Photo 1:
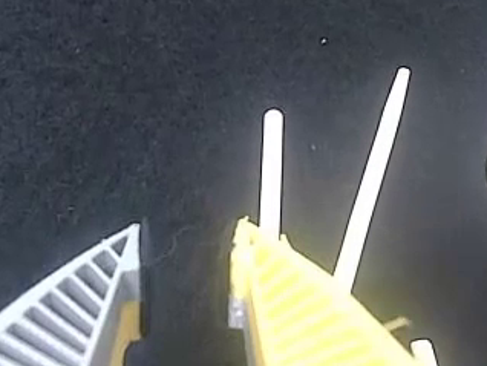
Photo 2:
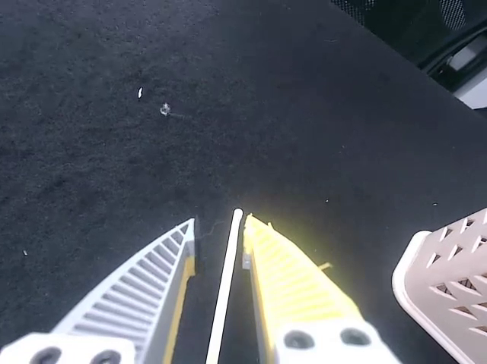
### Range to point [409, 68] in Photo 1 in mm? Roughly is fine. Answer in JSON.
{"result_mm": 236}

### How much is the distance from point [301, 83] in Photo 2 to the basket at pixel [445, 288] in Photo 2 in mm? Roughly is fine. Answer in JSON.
{"result_mm": 185}

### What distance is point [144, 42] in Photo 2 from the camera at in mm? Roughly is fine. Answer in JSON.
{"result_mm": 254}

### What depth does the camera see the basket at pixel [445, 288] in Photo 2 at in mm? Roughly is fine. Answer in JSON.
{"result_mm": 199}

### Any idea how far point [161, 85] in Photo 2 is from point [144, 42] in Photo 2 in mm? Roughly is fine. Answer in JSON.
{"result_mm": 40}

